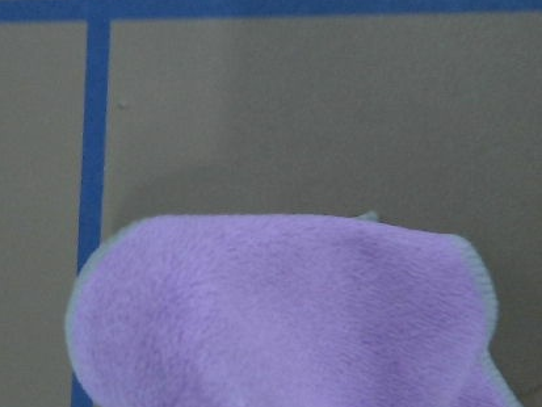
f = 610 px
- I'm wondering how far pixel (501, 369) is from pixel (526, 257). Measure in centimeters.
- Somewhere around 4.0 cm.
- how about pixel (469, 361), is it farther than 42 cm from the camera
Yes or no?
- no
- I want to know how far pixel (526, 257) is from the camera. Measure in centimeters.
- Estimated at 21.2 cm.
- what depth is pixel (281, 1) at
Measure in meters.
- 0.227 m from the camera.
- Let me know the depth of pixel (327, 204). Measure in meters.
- The camera is 0.224 m from pixel (327, 204).
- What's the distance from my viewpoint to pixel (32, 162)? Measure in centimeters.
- Around 24.6 cm.
